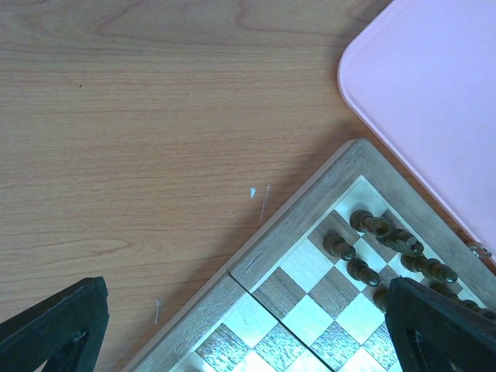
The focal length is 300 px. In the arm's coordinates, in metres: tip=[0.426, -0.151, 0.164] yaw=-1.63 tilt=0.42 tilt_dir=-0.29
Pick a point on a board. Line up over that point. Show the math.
Board: at (291, 313)
Going straight down, the gripper lands at: (228, 226)
Offset right in the picture ≈ 0.046 m
Offset up in the picture ≈ -0.063 m
Picture right, in the arm's axes = (cos(yaw), sin(yaw)) = (cos(-1.63), sin(-1.63)) = (-0.059, -0.998)
Picture up, in the arm's axes = (-sin(yaw), cos(yaw)) = (0.998, -0.059)
Move = offset right · picture right + offset up · picture up = 0.046 · (-0.059, -0.998) + (-0.063) · (0.998, -0.059) = (-0.066, -0.042) m
Goal = tip + move = (0.426, -0.151) + (-0.066, -0.042) = (0.360, -0.193) m
Length of the move = √((-0.066)² + (-0.042)²) = 0.078 m
Lined up to begin with (within 0.02 m)? 0.078 ≥ 0.02, so no
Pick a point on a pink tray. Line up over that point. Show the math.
Pink tray: at (417, 74)
Going straight down, the gripper lands at: (228, 226)
Offset right in the picture ≈ 0.157 m
Offset up in the picture ≈ 0.125 m
Picture right, in the arm's axes = (cos(yaw), sin(yaw)) = (cos(-1.63), sin(-1.63)) = (-0.059, -0.998)
Picture up, in the arm's axes = (-sin(yaw), cos(yaw)) = (0.998, -0.059)
Move = offset right · picture right + offset up · picture up = 0.157 · (-0.059, -0.998) + 0.125 · (0.998, -0.059) = (0.115, -0.164) m
Goal = tip + move = (0.426, -0.151) + (0.115, -0.164) = (0.541, -0.315) m
Length of the move = √(0.115² + (-0.164)²) = 0.200 m
Lined up to begin with (within 0.02 m)? 0.200 ≥ 0.02, so no
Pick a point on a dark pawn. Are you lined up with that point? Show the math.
Dark pawn: at (335, 244)
Going straight down, the gripper lands at: (228, 226)
Offset right in the picture ≈ 0.074 m
Offset up in the picture ≈ -0.009 m
Picture right, in the arm's axes = (cos(yaw), sin(yaw)) = (cos(-1.63), sin(-1.63)) = (-0.059, -0.998)
Picture up, in the arm's axes = (-sin(yaw), cos(yaw)) = (0.998, -0.059)
Move = offset right · picture right + offset up · picture up = 0.074 · (-0.059, -0.998) + (-0.009) · (0.998, -0.059) = (-0.013, -0.073) m
Goal = tip + move = (0.426, -0.151) + (-0.013, -0.073) = (0.413, -0.224) m
Length of the move = √((-0.013)² + (-0.073)²) = 0.074 m
Lined up (within 0.02 m)? 0.074 ≥ 0.02, so no
